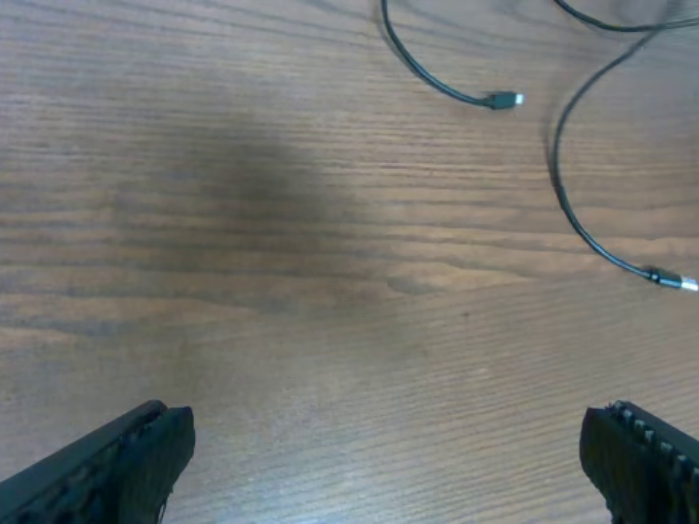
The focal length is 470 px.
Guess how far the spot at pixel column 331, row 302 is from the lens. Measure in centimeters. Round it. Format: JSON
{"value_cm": 28}
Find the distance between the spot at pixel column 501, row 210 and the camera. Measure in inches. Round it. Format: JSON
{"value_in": 13}
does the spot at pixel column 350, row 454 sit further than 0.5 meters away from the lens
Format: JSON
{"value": false}
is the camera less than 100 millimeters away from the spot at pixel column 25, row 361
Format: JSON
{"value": false}
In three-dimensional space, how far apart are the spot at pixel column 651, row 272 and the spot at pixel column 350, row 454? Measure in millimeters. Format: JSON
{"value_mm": 268}
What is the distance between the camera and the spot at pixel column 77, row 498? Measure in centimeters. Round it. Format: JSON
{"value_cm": 7}
